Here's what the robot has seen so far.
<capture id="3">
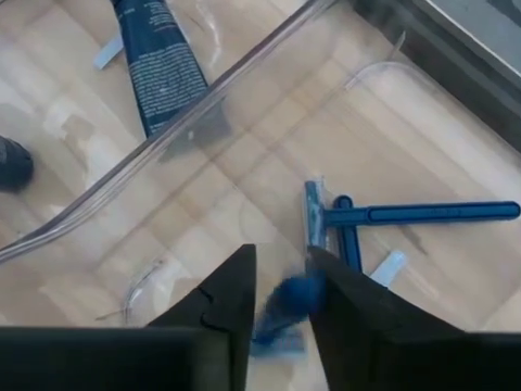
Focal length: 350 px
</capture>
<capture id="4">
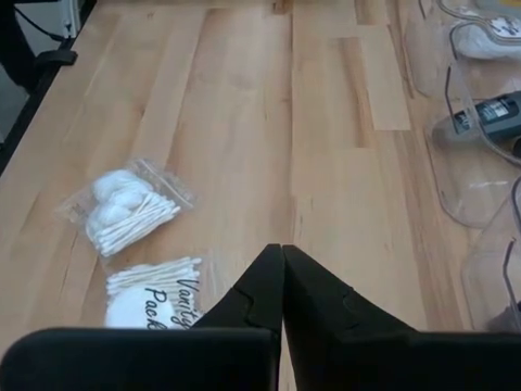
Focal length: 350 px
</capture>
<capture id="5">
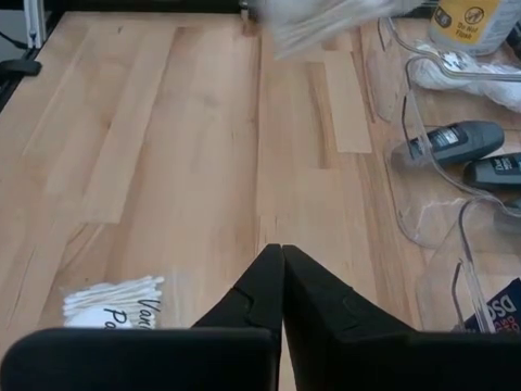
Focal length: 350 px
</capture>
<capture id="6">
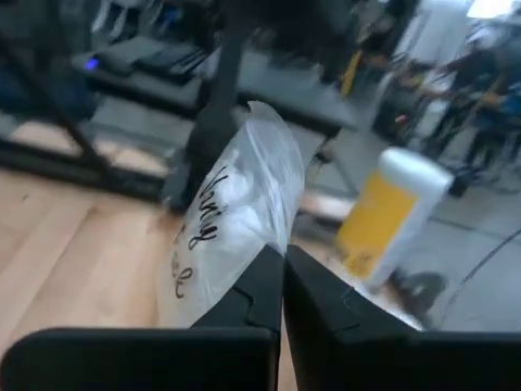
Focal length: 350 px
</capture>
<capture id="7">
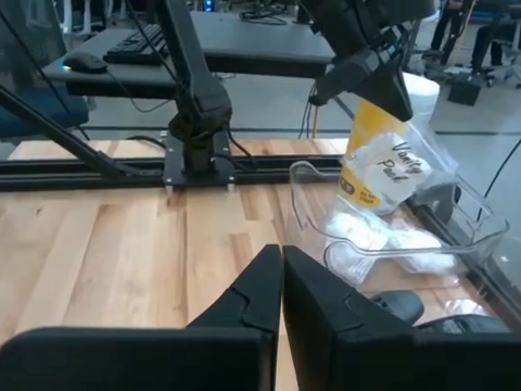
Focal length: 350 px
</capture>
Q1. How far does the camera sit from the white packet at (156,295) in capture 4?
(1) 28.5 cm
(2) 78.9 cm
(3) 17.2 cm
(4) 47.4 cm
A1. (1) 28.5 cm

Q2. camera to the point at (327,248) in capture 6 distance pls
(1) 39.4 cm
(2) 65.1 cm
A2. (2) 65.1 cm

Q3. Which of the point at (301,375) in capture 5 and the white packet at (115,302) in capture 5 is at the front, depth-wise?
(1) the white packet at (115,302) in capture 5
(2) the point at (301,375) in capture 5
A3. (2) the point at (301,375) in capture 5

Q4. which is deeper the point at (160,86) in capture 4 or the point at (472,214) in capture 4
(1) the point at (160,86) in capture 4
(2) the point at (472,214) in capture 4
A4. (1) the point at (160,86) in capture 4

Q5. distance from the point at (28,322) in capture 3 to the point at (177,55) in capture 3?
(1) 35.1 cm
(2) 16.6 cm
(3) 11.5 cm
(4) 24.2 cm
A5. (2) 16.6 cm

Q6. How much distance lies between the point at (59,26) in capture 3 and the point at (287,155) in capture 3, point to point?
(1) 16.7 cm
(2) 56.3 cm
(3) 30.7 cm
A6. (1) 16.7 cm

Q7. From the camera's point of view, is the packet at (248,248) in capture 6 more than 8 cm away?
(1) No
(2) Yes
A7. (2) Yes

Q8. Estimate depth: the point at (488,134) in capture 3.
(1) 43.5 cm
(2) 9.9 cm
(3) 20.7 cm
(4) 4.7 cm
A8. (3) 20.7 cm

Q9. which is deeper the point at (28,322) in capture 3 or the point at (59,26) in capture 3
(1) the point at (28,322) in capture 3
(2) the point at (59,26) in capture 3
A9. (2) the point at (59,26) in capture 3

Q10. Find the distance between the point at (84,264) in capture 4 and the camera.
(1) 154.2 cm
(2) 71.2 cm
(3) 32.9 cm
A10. (3) 32.9 cm

